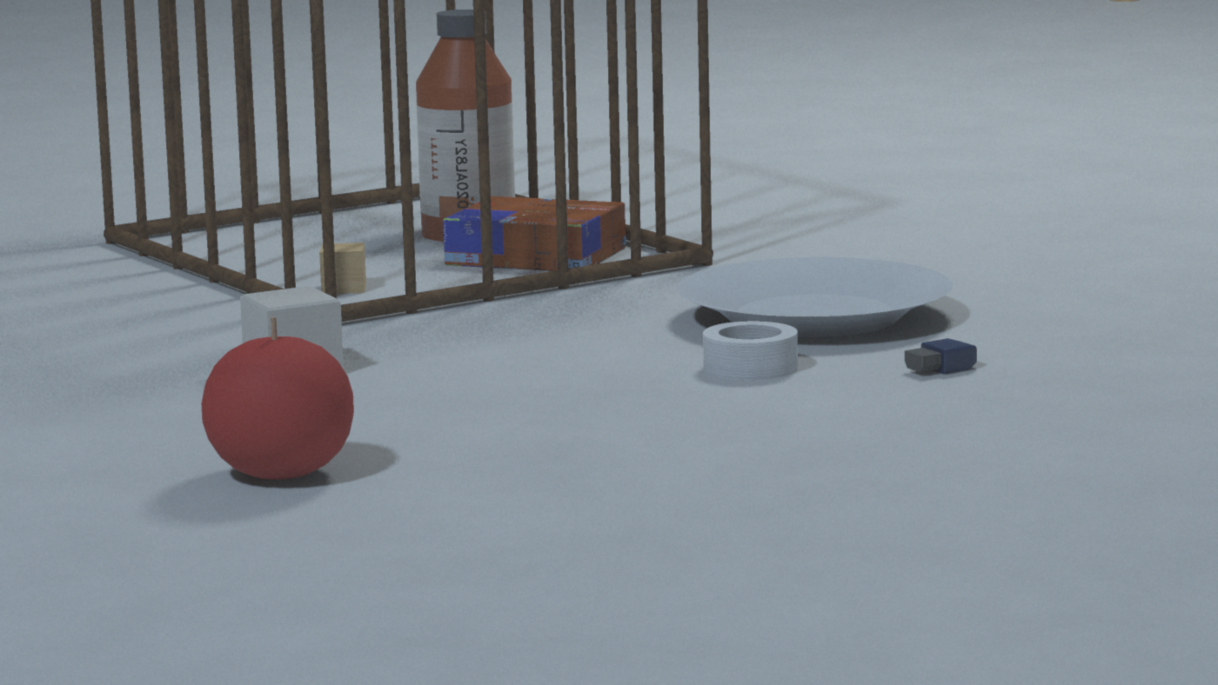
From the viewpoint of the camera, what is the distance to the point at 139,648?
121.5 centimetres

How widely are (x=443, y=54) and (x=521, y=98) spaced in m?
0.546

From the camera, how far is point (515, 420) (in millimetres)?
1531

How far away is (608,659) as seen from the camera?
1.189m

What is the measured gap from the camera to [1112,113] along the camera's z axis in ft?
7.691

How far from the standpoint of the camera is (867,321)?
1.675 meters

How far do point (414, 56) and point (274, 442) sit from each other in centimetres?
133.8

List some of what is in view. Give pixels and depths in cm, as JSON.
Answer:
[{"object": "plug", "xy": [941, 356], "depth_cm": 159.5}]

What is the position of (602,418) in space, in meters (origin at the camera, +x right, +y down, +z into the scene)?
(-0.003, 0.036, 1.530)

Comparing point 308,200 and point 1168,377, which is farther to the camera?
point 308,200

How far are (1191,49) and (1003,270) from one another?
87.7cm

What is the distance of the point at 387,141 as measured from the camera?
2.062 metres

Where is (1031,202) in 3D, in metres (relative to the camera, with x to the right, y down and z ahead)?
(0.266, -0.089, 2.025)

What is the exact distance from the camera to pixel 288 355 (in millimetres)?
1418

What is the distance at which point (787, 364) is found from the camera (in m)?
1.602

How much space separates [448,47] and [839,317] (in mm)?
390

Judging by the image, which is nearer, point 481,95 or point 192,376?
point 192,376

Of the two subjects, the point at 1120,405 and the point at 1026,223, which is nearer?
the point at 1120,405
